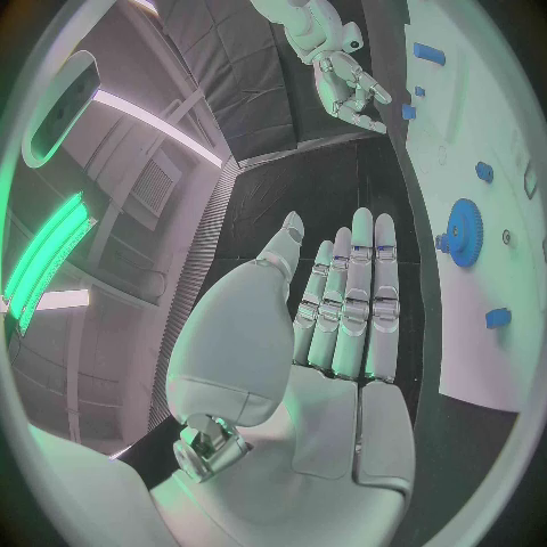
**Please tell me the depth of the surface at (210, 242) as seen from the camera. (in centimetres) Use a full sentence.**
The estimated depth of the surface at (210, 242) from the camera is 129.9 cm.

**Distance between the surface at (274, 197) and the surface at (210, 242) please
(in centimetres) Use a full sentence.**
The direct distance between the surface at (274, 197) and the surface at (210, 242) works out to 64.9 cm.

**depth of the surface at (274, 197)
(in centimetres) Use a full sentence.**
Relative to the camera, the surface at (274, 197) sits at a depth of 106.9 cm.

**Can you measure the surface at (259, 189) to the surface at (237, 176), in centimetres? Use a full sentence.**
Measured in 3D, the distance from the surface at (259, 189) to the surface at (237, 176) is 44.8 cm.

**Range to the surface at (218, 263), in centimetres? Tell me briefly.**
The depth of the surface at (218, 263) is 114.8 cm.

